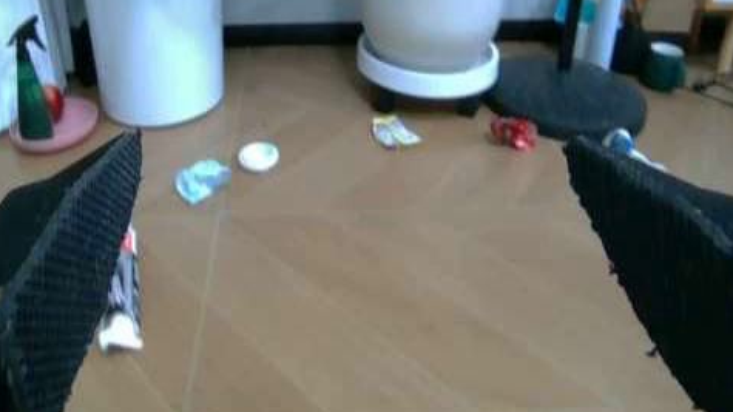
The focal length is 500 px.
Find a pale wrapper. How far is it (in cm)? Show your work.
Pixel: (395, 131)
Opposite edges: (371, 130), (412, 130)
Span in pixels = 412 - 371 = 41 px
True span ≈ 10.5 cm
Depth = focal length · true span / span in pixels = 500 · 10.5 / 41 = 128.0 cm
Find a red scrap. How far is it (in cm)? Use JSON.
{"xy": [513, 131], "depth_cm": 120.2}
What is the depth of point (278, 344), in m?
0.77
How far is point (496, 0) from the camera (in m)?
1.26
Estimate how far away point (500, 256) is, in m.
0.92
